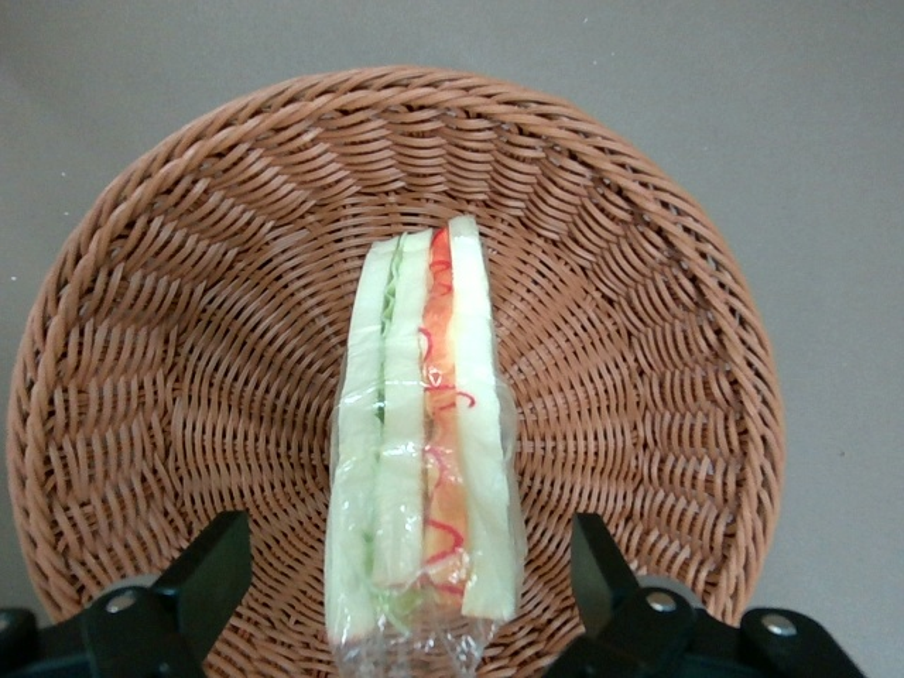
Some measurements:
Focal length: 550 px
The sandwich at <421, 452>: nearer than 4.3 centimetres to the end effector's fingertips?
yes

